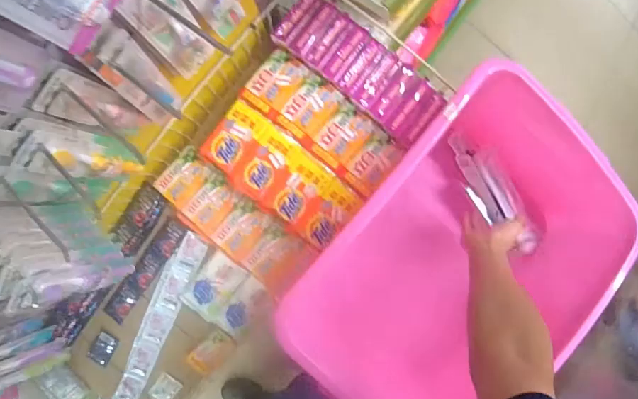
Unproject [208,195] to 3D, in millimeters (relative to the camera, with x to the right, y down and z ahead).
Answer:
(-191, -7, 745)

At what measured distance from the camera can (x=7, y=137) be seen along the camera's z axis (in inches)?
10.12

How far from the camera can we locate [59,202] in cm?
47.0

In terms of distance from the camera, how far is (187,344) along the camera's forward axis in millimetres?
778

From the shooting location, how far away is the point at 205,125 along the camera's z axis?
0.773 metres

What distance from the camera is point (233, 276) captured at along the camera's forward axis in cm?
74.9

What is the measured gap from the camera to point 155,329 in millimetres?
765

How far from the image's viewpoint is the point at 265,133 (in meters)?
0.712

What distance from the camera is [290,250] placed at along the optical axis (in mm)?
747

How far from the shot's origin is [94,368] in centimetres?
75.7
